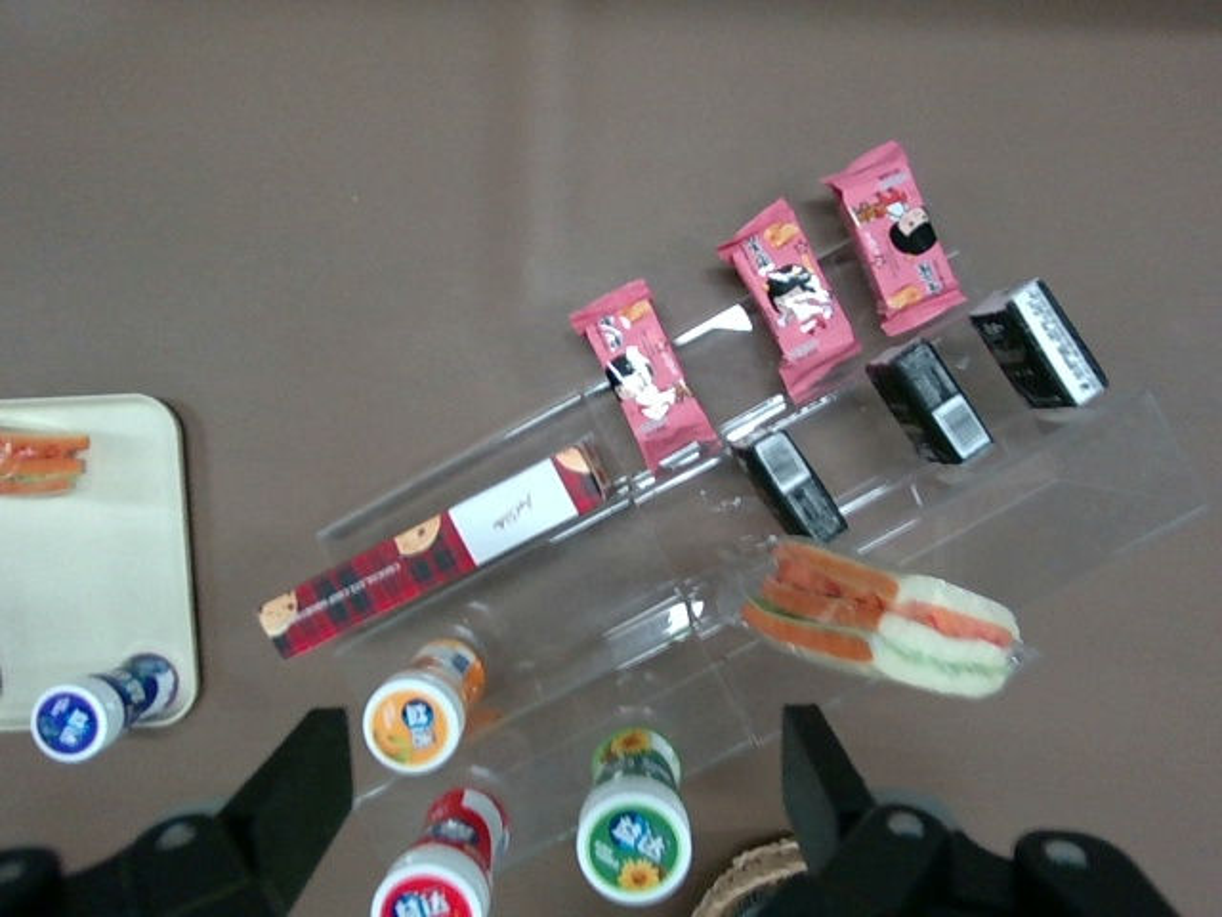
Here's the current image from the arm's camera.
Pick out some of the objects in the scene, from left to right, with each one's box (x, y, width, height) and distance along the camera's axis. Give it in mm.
- white tray: [0, 394, 199, 338], 592 mm
- wrapped sandwich: [0, 428, 90, 69], 560 mm
- white bottle: [31, 653, 147, 109], 508 mm
- red plaid cookie box: [258, 441, 351, 216], 468 mm
- clear plastic shelf: [319, 246, 884, 621], 575 mm
- white bottle: [363, 638, 124, 138], 408 mm
- white bottle: [370, 787, 138, 130], 354 mm
- pink snack packet: [569, 279, 149, 193], 500 mm
- white bottle: [577, 728, 116, 179], 346 mm
- woven coaster: [693, 837, 113, 80], 528 mm
- pink snack packet: [718, 199, 143, 202], 495 mm
- small black box: [735, 432, 113, 111], 424 mm
- wrapped sandwich: [743, 539, 280, 158], 331 mm
- pink snack packet: [821, 141, 145, 195], 494 mm
- small black box: [867, 338, 126, 126], 418 mm
- small black box: [970, 279, 137, 130], 418 mm

